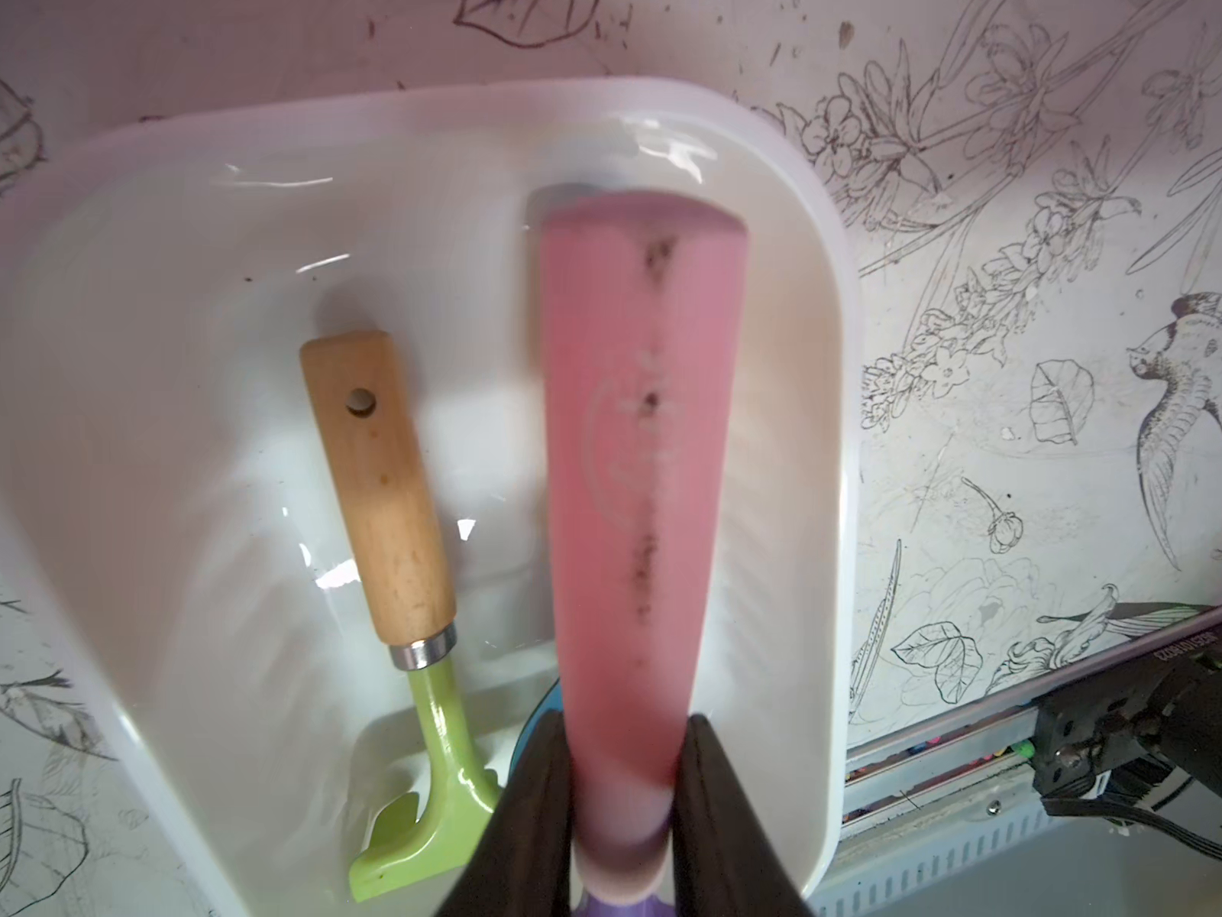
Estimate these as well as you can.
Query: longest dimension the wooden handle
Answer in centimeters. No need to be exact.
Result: Around 8 centimetres.
